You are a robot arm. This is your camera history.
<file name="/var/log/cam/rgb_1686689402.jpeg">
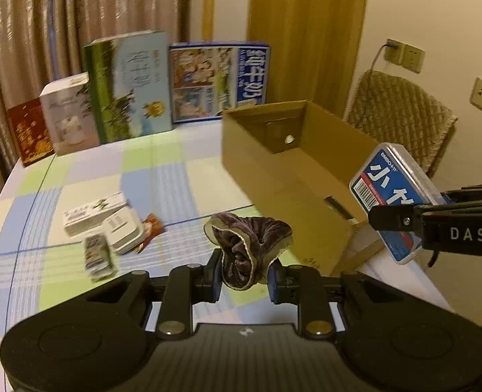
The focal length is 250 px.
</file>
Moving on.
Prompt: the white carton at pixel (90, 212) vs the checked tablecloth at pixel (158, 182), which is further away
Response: the checked tablecloth

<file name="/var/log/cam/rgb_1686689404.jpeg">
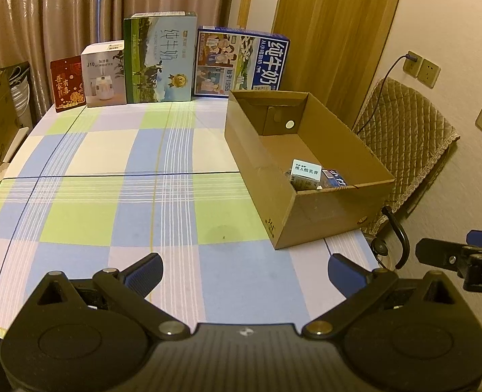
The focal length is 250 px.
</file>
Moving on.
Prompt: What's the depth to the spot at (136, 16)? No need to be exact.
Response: about 50cm

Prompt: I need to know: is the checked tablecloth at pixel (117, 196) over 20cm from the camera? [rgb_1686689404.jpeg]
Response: yes

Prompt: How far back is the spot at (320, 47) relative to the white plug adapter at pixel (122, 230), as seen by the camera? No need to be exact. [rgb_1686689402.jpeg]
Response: about 42cm

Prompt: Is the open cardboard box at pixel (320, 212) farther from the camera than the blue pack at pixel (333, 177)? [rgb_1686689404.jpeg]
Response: no

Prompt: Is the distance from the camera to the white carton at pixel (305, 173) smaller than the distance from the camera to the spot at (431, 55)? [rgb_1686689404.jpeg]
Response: yes

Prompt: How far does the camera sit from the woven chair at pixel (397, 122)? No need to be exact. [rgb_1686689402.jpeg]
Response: about 72cm

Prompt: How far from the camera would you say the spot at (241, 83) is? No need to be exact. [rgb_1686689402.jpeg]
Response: about 66cm

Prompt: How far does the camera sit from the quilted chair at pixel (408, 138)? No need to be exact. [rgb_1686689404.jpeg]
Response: about 72cm

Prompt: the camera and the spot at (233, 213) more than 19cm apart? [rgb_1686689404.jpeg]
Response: yes

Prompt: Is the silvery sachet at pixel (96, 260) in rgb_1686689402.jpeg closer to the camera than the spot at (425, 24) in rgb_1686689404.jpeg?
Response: yes

